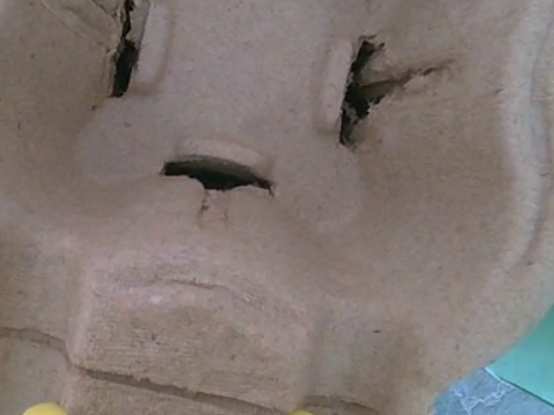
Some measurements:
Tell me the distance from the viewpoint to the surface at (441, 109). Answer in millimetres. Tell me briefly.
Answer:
Depth: 103 mm.
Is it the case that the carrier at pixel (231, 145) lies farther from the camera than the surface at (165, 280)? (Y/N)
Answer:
Y
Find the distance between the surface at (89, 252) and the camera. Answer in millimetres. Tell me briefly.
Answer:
About 90 mm from the camera.
